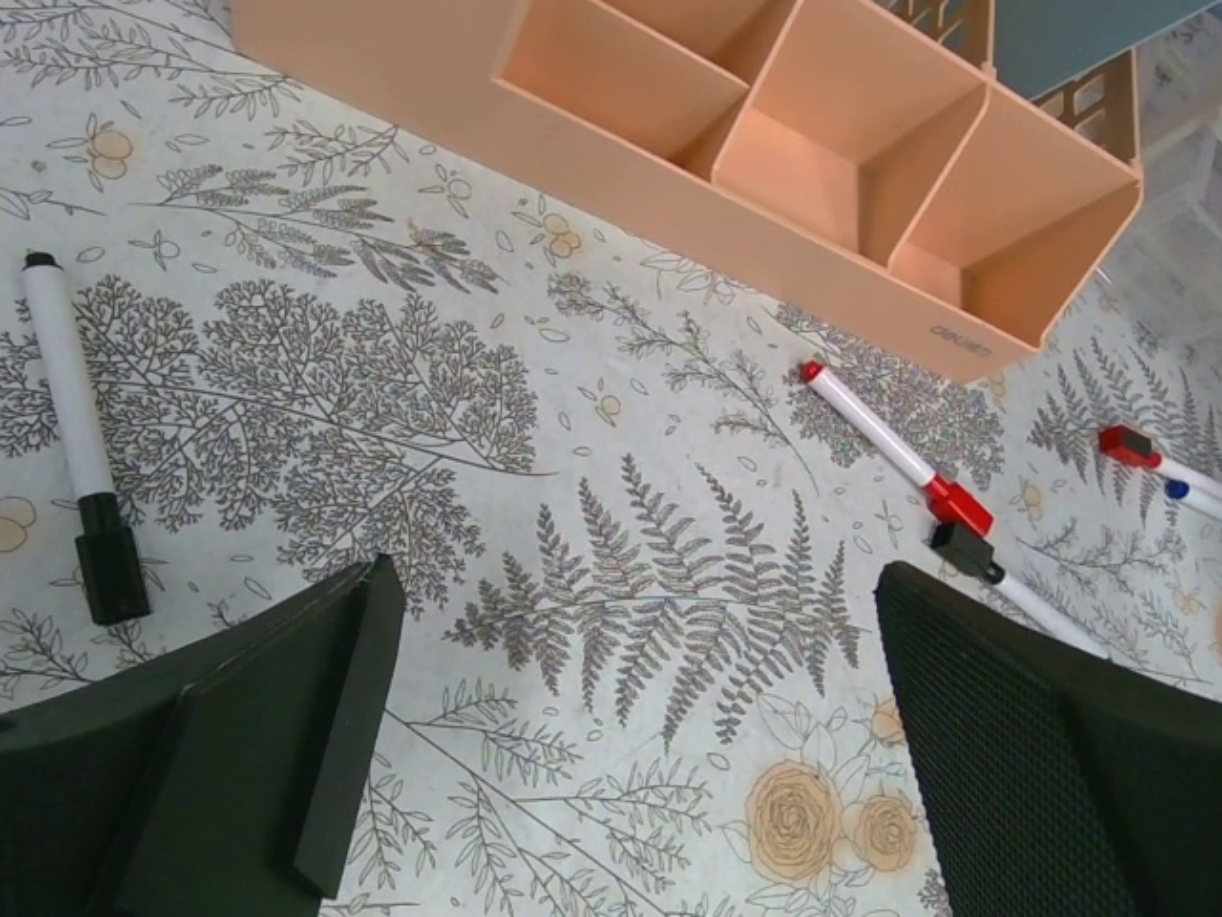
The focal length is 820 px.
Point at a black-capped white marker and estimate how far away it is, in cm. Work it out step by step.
Pixel: (105, 545)
Edges: (31, 253), (124, 621)
Size in pixels = sqrt((124 - 31)^2 + (621 - 253)^2) = 380 px
Actual size ≈ 10.5 cm
Depth = focal length * actual size / size in pixels = 820 * 10.5 / 380 = 22.7 cm
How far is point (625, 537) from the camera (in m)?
0.287
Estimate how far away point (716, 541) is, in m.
0.302
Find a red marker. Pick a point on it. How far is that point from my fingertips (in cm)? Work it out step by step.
Where the fingertips would meet: at (635, 571), depth ≈ 14.9 cm
Red marker: at (955, 505), depth ≈ 34.3 cm
Ahead = object depth - fingertip depth = 34.3 - 14.9 = 19.4 cm
Right of the fingertips ≈ 13.1 cm
Down from the fingertips ≈ -0.3 cm
Distance = sqrt(ahead^2 + right^2 + down^2) = sqrt(19.4^2 + 13.1^2 + (-0.3)^2) = 23.4 cm
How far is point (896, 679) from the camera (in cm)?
13.7
